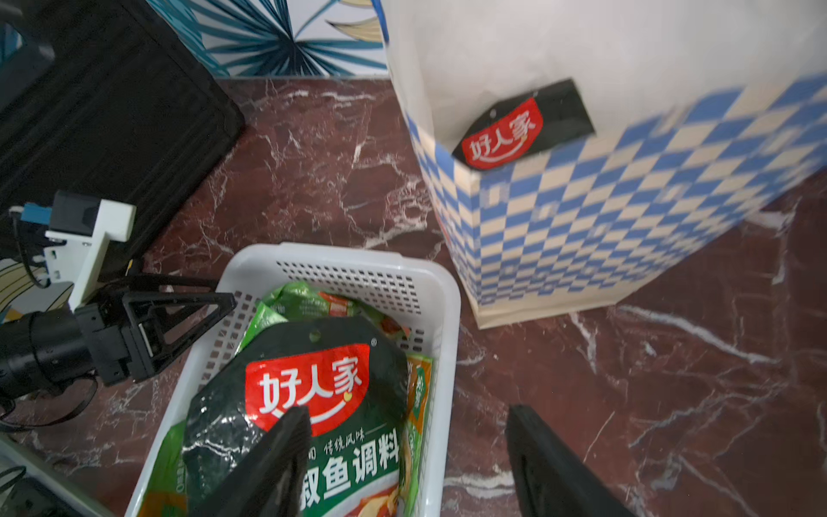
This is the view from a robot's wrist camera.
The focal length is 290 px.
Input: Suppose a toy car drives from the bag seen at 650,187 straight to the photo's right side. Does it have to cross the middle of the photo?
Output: No
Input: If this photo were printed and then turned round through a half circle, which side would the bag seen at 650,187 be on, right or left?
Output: Left
